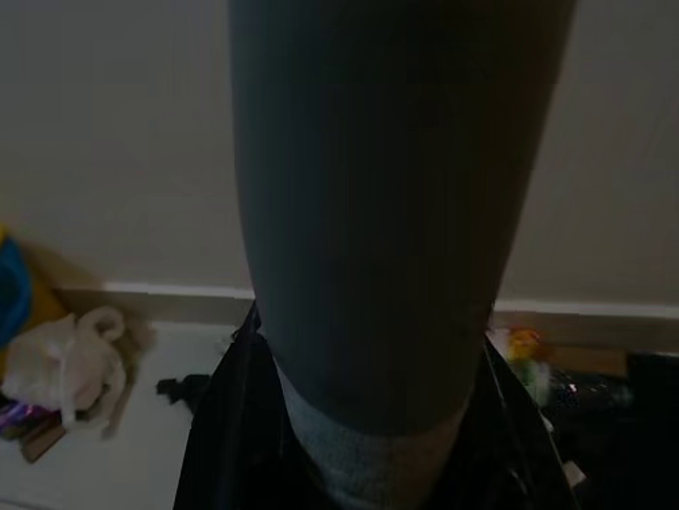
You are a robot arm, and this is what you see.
Tell which is farther away: point (26, 277) or point (457, 123). -> Point (26, 277) is deeper.
In the actual world, point (437, 458) is how far from the grey broom handle at (381, 181)? -> I get 35 millimetres.
What distance separates point (81, 363) from point (305, 421)? -> Looks like 962 millimetres.
What's the range from the camera to the grey broom handle at (381, 181)? -> About 50 millimetres from the camera.
Could you estimate how far point (437, 458) is from the camera? -> Its depth is about 65 millimetres.
Tell me the distance from the viewpoint to point (115, 429). -> Around 906 millimetres.
